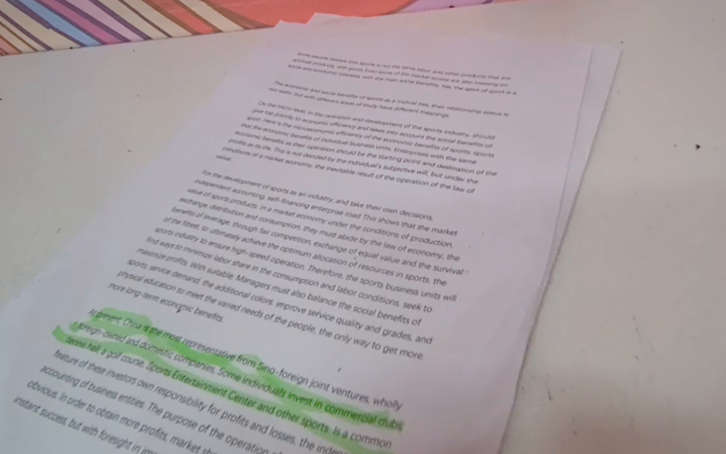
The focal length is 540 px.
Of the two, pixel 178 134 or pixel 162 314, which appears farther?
pixel 178 134

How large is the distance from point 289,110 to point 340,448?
190 mm

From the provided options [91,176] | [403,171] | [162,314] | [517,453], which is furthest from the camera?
[91,176]

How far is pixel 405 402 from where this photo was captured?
0.613 feet

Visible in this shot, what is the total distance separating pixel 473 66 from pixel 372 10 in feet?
0.434

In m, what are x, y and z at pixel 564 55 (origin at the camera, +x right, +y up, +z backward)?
(0.120, 0.095, -0.309)

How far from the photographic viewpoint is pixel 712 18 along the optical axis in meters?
0.312

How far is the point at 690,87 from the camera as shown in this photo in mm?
273

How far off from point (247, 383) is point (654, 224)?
0.568 ft

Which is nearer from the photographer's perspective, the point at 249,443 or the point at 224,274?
the point at 249,443

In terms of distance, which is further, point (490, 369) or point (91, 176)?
point (91, 176)

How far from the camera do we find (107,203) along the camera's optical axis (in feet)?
0.939

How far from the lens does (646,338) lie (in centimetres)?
18.7

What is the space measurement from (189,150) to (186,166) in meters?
0.012

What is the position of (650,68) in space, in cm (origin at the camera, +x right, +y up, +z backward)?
(16.2, 8.4, -28.9)

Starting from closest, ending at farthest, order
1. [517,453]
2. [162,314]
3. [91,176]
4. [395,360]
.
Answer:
[517,453]
[395,360]
[162,314]
[91,176]

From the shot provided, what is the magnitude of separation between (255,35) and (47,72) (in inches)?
5.74

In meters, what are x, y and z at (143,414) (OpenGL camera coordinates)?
(-0.077, -0.062, -0.201)

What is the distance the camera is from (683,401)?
0.171 meters

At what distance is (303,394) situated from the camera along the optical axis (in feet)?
0.646

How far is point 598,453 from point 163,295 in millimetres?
176

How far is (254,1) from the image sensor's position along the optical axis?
0.417m

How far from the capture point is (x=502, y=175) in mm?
252
